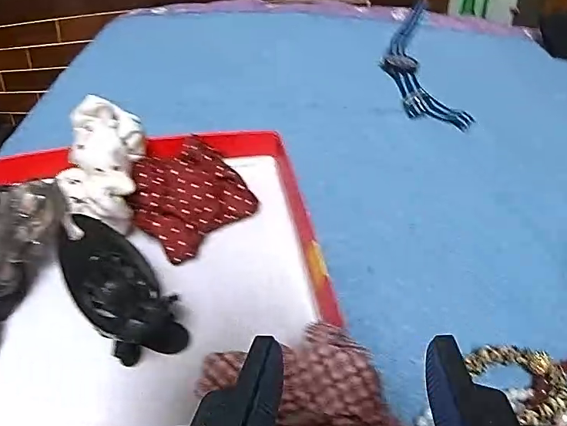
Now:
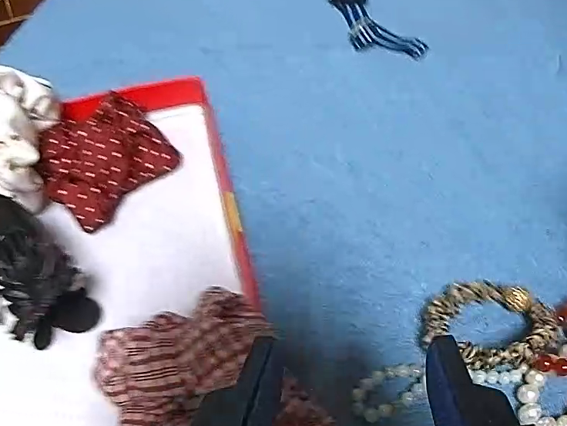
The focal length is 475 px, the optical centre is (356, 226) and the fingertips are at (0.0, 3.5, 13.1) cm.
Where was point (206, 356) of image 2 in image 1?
[324, 378]
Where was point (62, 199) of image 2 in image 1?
[154, 230]
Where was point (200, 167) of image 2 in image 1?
[276, 214]
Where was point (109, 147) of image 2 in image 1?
[203, 188]
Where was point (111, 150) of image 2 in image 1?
[204, 191]
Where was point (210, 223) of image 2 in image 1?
[288, 267]
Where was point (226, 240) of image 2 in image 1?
[305, 284]
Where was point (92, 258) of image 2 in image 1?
[180, 287]
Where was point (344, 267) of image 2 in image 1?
[406, 315]
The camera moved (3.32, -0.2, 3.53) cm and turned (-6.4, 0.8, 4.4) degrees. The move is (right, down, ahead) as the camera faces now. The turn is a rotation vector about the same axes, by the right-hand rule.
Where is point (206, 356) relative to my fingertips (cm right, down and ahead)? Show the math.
In image 1: (324, 378)
Lens distortion: large, but it has little effect on this depth
With the camera's turn undone = (324, 378) rotated by (6.4, -0.8, -4.4) degrees = (328, 324)
Shift in x = 328 - 206 = 122 px
Pixels from centre = 328 - 356 = -28 px
Depth = (focal length * move right - pixels from centre * move ahead) / shift = (475 * 3.32 - (-28) * 3.53) / 122 = (1577 - (-98.84)) / 122 = 1675.84 / 122 = 13.7 cm
Right of the camera: about -4.6 cm
Down from the camera: about 4.0 cm
From the fingertips = (right, down, depth) - fingertips = (-4.6, 4.0, 13.7) - (0.0, 3.5, 13.1) = (-4.6, 0.5, 0.6) cm
If I closed now, would that point be between the fingertips? maybe
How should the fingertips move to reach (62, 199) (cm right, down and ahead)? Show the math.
In image 1: (154, 230)
Lens distortion: too large to triangulate
Estimated depth: about 20.6 cm
Right of the camera: about -14.8 cm
Down from the camera: about -1.4 cm
From the fingertips = (right, down, depth) - fingertips = (-14.8, -1.4, 20.6) - (0.0, 3.5, 13.1) = (-14.8, -4.9, 7.5) cm
If I closed now, would that point be between the fingertips? no
